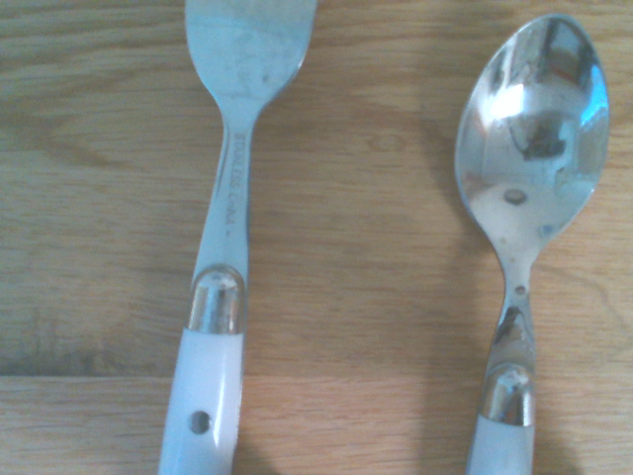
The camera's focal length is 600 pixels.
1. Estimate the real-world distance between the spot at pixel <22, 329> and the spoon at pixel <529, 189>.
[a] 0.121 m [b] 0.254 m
a
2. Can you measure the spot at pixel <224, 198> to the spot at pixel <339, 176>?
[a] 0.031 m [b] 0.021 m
a
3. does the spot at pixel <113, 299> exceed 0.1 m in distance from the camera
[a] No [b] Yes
b
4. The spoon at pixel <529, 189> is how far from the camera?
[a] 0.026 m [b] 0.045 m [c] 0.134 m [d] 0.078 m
c
